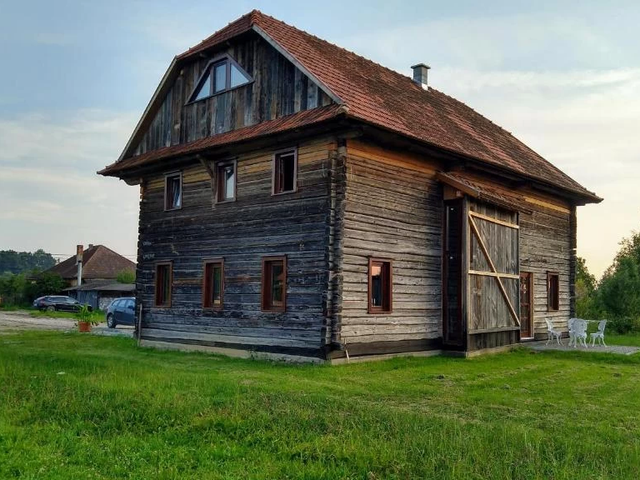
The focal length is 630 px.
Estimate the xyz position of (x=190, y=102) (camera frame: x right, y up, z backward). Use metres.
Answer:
(-3.86, 4.09, -18.97)

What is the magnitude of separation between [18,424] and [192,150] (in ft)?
34.3

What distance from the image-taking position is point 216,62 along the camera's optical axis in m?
18.2

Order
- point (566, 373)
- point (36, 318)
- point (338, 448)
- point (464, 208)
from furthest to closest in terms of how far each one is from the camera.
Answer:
point (36, 318)
point (464, 208)
point (566, 373)
point (338, 448)

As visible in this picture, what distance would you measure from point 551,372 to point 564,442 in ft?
24.0

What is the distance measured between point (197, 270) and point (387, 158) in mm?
6386

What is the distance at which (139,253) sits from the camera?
797 inches

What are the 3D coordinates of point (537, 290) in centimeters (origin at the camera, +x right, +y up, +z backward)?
(742, -172, -2121)

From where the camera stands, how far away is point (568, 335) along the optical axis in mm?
23069

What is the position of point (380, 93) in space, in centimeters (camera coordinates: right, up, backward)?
(167, 404, -1739)

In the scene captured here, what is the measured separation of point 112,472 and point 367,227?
964 centimetres

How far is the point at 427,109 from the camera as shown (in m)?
19.6

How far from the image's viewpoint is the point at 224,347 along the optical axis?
16.8 m

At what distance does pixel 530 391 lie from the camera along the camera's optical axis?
36.0ft

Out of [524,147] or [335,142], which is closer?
[335,142]

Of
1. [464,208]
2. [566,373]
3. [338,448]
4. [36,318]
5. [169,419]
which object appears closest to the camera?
[338,448]

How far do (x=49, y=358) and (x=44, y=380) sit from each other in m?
3.59

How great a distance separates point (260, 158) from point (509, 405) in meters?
9.40

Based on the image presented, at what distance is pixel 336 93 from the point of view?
1418 centimetres

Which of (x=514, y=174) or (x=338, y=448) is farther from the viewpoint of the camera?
(x=514, y=174)

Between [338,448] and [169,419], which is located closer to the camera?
[338,448]

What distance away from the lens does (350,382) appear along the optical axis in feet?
37.7

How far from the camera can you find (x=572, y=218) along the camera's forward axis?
921 inches
